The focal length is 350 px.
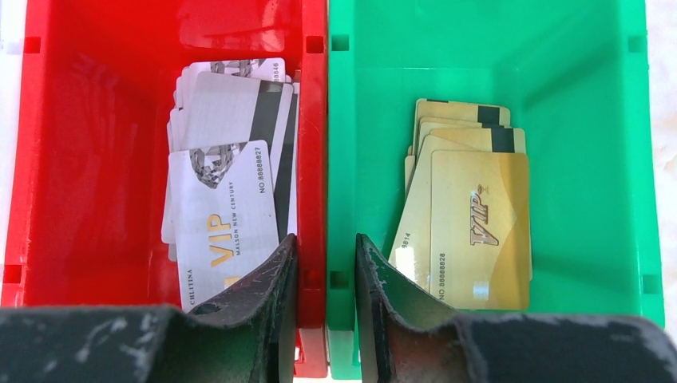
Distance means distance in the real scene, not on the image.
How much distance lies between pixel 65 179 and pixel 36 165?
1.4cm

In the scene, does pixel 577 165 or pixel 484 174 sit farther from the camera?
pixel 484 174

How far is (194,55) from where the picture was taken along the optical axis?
0.661ft

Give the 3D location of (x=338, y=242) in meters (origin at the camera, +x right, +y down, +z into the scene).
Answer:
(0.000, 0.018, 0.129)

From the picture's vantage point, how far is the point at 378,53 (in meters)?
0.201

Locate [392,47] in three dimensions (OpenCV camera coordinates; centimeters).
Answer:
(3.1, -8.3, 19.6)

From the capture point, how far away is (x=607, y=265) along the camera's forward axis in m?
0.147

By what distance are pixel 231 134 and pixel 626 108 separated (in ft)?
0.605

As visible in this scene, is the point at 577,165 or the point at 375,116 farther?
the point at 375,116

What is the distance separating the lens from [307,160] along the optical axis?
131mm

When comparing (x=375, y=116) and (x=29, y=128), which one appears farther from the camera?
(x=375, y=116)

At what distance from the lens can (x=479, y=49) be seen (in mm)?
197

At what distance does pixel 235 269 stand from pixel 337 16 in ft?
0.432

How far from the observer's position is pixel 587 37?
0.159 meters

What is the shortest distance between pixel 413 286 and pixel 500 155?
0.448 ft

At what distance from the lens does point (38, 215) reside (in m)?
0.136

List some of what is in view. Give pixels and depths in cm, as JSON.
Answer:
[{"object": "green bin", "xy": [583, 159], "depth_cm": 16.0}, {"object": "red bin", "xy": [96, 159], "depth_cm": 16.5}]

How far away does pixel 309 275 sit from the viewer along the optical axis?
9.8 centimetres
